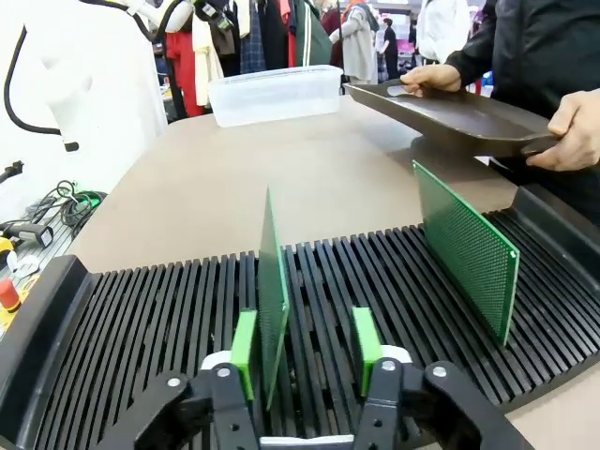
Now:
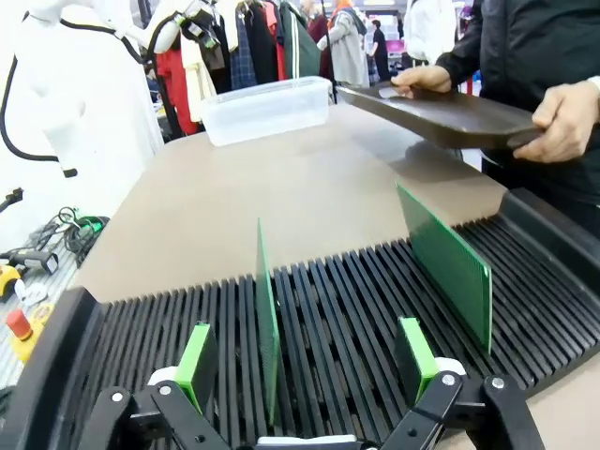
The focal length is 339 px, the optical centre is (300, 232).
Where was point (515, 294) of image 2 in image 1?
[529, 288]
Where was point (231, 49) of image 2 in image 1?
[242, 35]
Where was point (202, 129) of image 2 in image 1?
[209, 111]
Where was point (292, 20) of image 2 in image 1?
[306, 10]
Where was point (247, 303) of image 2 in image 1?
[248, 280]
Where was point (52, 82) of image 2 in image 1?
[60, 53]
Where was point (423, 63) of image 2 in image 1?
[434, 62]
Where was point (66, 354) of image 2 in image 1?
[50, 324]
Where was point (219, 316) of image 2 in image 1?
[217, 292]
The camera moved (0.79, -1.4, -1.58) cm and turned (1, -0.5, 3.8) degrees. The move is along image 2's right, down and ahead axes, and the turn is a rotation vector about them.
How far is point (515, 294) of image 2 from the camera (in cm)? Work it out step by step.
Same point in image 1: (529, 288)
Lens distortion: too large to triangulate
Estimated depth ≈ 22.0 cm
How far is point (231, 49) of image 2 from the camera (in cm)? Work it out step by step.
Same point in image 1: (242, 35)
Lens distortion: too large to triangulate
Estimated depth ≈ 168.1 cm
